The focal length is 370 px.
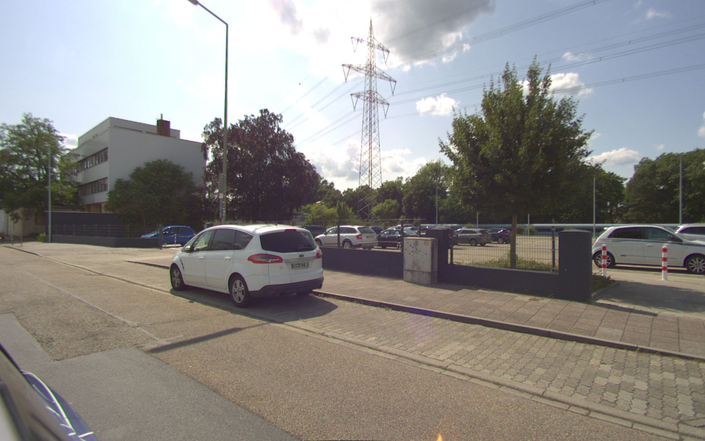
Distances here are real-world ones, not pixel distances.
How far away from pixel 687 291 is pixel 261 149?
37087 mm

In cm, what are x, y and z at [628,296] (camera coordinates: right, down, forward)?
(541, 144, 705)

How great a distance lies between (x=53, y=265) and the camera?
1522 centimetres

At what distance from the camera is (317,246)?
25.7 ft

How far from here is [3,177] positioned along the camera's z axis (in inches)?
1851

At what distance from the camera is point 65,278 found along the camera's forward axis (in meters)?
11.1

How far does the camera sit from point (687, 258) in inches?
457

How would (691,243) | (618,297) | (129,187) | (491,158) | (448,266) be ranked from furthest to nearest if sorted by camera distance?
(129,187) > (691,243) > (491,158) > (448,266) > (618,297)

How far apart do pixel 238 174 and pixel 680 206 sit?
84.1m

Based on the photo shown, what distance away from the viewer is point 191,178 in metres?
47.2

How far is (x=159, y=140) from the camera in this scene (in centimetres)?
4442

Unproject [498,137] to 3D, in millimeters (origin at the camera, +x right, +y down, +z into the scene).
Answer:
(3958, -2085, 9584)

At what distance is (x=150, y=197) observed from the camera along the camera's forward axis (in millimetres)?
39395

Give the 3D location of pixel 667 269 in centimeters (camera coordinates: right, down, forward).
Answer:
(1059, 160, 1209)

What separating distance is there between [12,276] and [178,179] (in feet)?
112

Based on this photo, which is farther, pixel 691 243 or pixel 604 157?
pixel 691 243

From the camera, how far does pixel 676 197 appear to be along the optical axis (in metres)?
71.4

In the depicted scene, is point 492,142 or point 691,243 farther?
point 691,243

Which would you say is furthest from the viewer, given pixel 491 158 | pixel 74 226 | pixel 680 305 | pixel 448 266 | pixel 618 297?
pixel 74 226

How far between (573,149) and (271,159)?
34.9 m

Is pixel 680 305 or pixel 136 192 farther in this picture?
pixel 136 192

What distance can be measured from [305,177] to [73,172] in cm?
3734

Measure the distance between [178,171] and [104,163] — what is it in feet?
25.9
